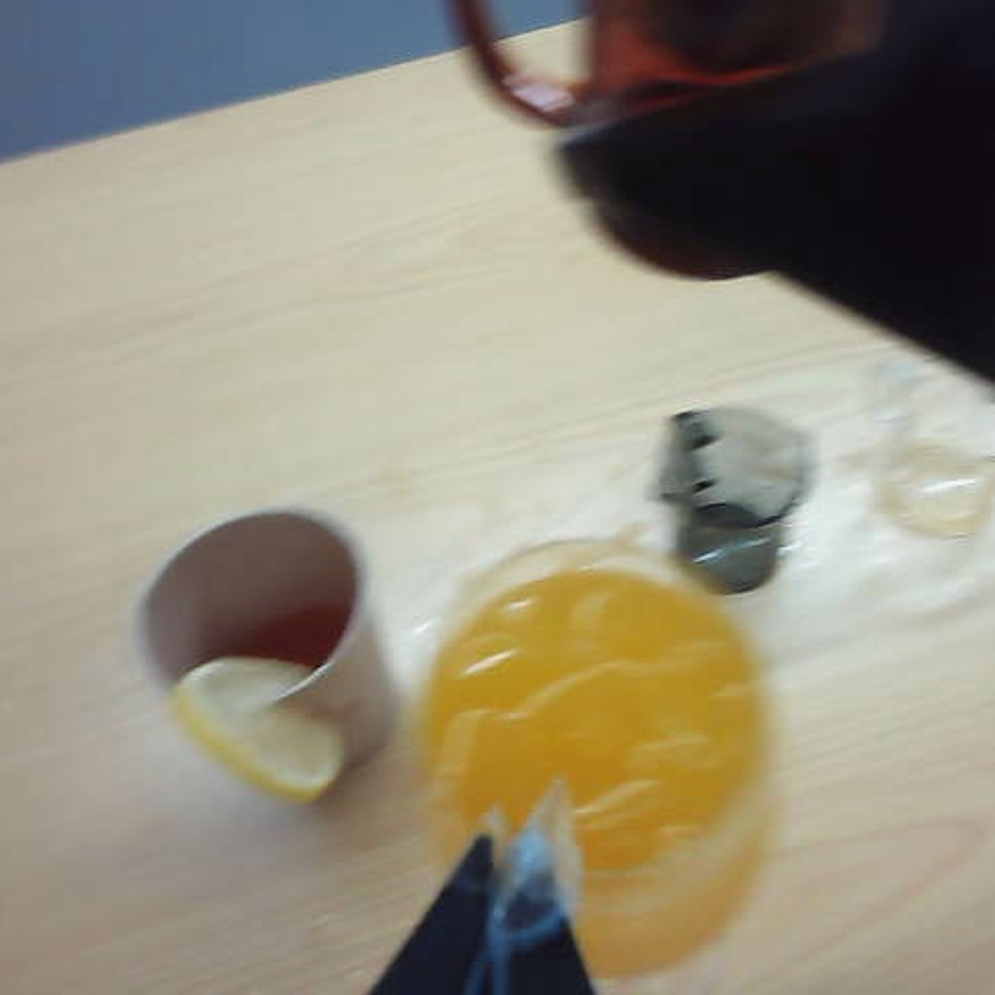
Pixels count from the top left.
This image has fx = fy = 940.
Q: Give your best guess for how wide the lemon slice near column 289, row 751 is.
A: 53mm
